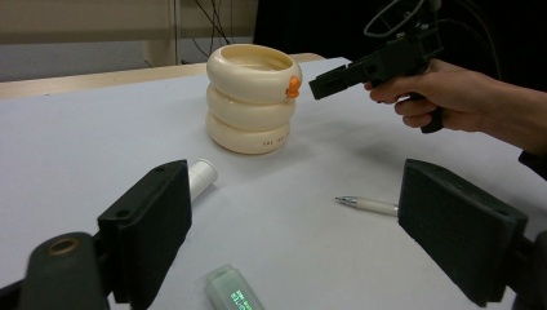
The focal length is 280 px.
(1) Range to point (397, 52)? Give it in cm.
Solution: approximately 27.4 cm
(2) Range to point (480, 172)? Give it in cm.
Solution: approximately 37.8 cm
(3) Range to point (115, 193)? Give it in cm.
Solution: approximately 24.8 cm
(4) Range to point (102, 58)? Give it in cm.
Solution: approximately 205.1 cm
(5) Range to point (324, 115)? Give it in cm.
Solution: approximately 43.4 cm
(6) Range to point (43, 18)? Give it in cm.
Solution: approximately 126.8 cm
